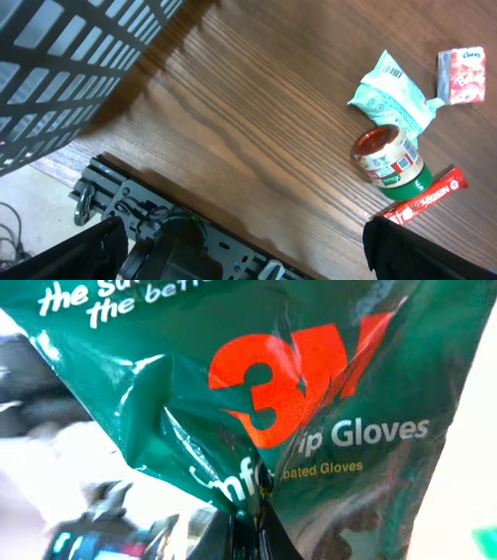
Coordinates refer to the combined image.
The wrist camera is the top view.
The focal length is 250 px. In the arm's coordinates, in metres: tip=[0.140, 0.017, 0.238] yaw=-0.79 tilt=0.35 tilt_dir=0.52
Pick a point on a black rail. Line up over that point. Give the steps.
Black rail: at (155, 210)
Where the gripper would land: (231, 142)
Error right in the image ≈ -0.098 m
Error up in the image ≈ -0.083 m
Image right, in the arm's axes = (cos(yaw), sin(yaw)) = (cos(-0.79), sin(-0.79)) = (0.704, -0.710)
Image up, in the arm's axes = (-sin(yaw), cos(yaw)) = (0.710, 0.704)
Move = error right · image right + error up · image up = -0.098 · (0.704, -0.710) + (-0.083) · (0.710, 0.704) = (-0.128, 0.011) m
New position = tip + move = (0.140, 0.017) + (-0.128, 0.011) = (0.012, 0.028) m
Distance to move = √((-0.128)² + 0.011²) = 0.128 m
Lined up before the move (within 0.02 m)? 0.128 ≥ 0.02, so no
